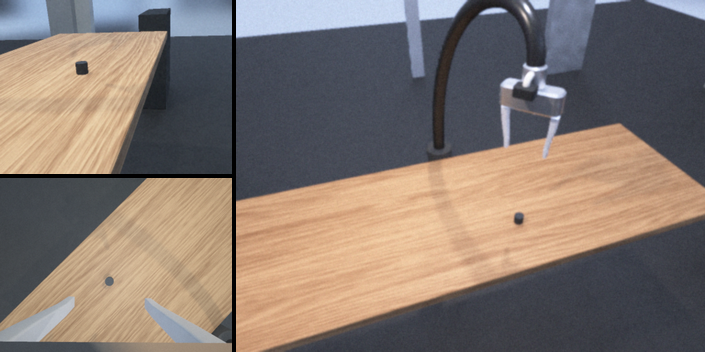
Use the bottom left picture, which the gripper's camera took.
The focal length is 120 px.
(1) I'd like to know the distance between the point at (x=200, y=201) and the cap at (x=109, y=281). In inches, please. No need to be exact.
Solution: Roughly 16 in
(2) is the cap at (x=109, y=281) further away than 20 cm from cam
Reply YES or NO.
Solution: YES
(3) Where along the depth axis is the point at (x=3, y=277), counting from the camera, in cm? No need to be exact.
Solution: Roughly 104 cm
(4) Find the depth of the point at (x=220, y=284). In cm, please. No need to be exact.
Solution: Roughly 41 cm
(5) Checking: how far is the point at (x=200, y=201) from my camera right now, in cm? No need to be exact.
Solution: Roughly 41 cm
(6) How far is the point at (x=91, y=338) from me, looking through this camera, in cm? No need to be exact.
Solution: Roughly 39 cm
